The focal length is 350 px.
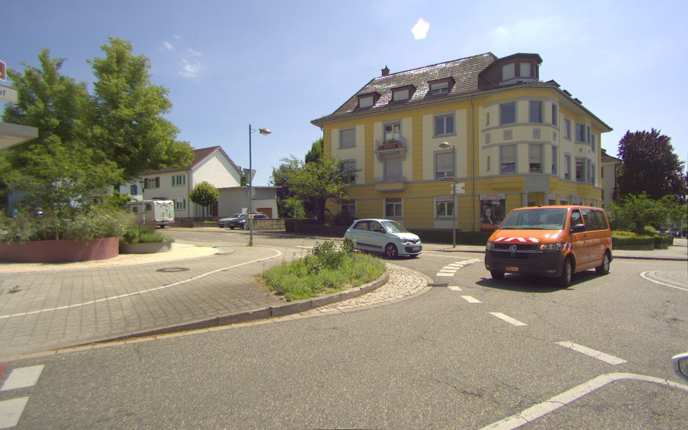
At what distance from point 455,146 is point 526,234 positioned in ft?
68.7

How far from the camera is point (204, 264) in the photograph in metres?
9.41

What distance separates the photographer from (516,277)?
9.19 metres

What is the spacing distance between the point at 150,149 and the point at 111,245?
13934mm

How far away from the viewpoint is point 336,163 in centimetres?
3413

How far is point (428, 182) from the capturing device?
29.6 m

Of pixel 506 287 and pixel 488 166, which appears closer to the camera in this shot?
pixel 506 287

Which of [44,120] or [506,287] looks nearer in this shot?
[506,287]

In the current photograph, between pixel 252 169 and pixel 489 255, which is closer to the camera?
pixel 489 255

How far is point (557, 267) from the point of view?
27.3ft

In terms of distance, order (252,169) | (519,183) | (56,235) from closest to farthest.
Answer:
(56,235)
(252,169)
(519,183)

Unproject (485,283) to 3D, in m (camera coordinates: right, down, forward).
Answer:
(3.33, 1.53, 8.46)

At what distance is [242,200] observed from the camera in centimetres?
4173

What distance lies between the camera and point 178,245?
14561 mm

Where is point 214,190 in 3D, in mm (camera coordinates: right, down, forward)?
(-14668, -2887, 39073)

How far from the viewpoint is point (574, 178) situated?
32475 millimetres

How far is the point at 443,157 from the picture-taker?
29.2m

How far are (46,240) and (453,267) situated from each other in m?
11.7

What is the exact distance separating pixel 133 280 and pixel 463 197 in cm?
2530

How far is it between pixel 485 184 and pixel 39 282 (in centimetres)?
2677

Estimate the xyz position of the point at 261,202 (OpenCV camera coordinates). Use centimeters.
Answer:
(-1013, -175, 4199)

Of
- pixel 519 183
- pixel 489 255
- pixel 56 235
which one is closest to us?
pixel 489 255

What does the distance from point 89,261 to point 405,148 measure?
25098 mm
